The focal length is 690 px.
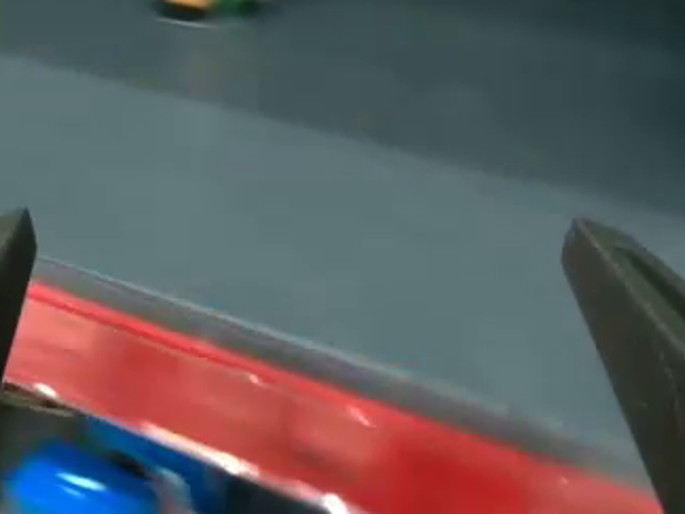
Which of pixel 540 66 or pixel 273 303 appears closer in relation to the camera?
pixel 273 303

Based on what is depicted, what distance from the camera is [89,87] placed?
1.082 feet

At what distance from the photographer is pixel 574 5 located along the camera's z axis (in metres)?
0.407

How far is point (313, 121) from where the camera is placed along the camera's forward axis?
32.0 centimetres

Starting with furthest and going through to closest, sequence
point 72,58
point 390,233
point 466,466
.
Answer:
point 72,58, point 390,233, point 466,466

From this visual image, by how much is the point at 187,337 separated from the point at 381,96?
16.8cm

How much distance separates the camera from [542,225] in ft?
0.930

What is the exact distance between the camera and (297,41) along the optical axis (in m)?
0.372

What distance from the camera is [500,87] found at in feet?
1.166

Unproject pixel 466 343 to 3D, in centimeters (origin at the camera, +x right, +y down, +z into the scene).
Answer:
(4.0, 2.8, 23.4)

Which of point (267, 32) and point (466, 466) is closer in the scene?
point (466, 466)

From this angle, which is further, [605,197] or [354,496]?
[605,197]

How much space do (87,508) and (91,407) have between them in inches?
10.01

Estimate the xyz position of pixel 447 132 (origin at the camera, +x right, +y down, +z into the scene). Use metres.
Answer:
(0.047, -0.057, 0.324)

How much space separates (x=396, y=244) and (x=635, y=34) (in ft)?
0.760

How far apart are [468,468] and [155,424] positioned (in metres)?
0.107

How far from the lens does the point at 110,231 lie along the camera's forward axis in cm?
25.5

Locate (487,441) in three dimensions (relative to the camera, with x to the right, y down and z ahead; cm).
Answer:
(4.4, 5.6, 21.8)

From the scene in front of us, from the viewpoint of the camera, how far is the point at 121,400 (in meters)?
0.243

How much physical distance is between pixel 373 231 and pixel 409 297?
0.035 metres

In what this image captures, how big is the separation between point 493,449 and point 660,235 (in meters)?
0.123

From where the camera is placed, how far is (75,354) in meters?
0.241

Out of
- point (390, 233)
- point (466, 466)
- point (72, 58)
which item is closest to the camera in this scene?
point (466, 466)
